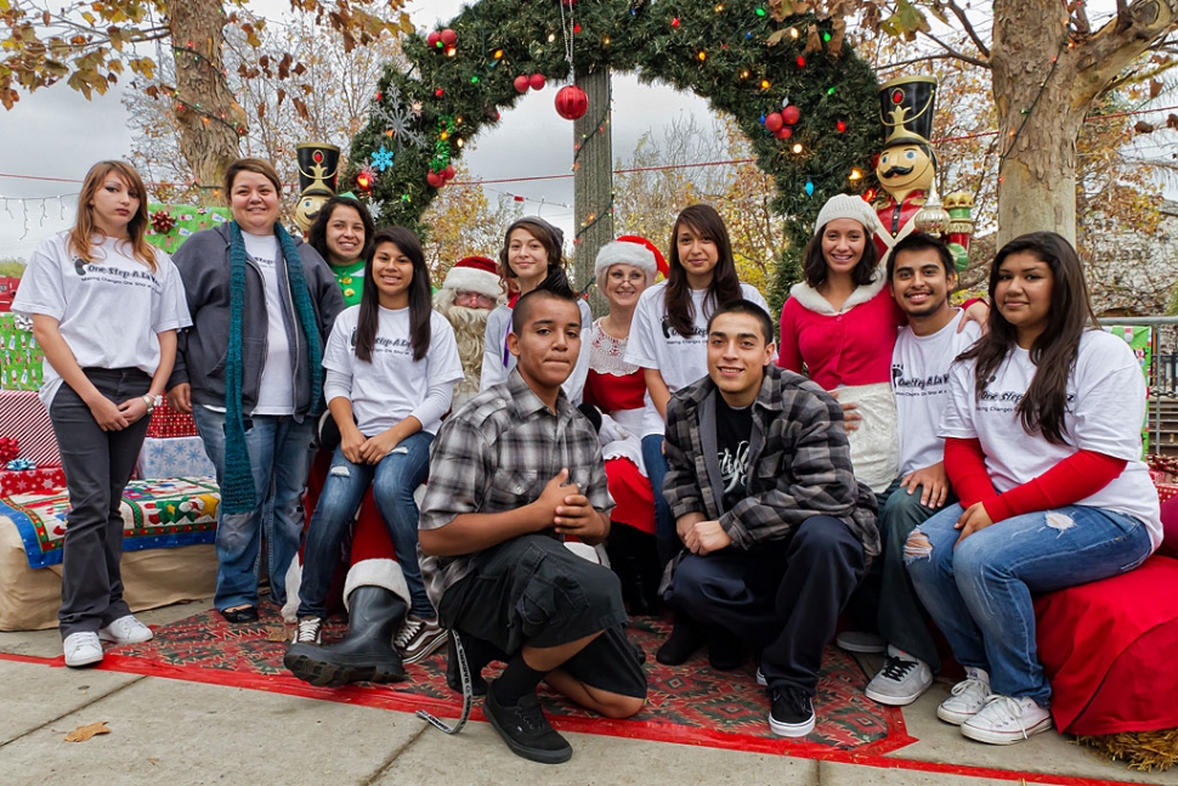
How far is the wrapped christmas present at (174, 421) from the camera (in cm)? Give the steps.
Endpoints: (145, 434), (197, 434)
Actual span ≈ 34.8 cm
Apparent span = 197 - 145 = 52 px
Focal length ≈ 780 px
Distance from the camera = focal length × actual span / apparent span = 780 × 34.8 / 52 = 522.0 cm
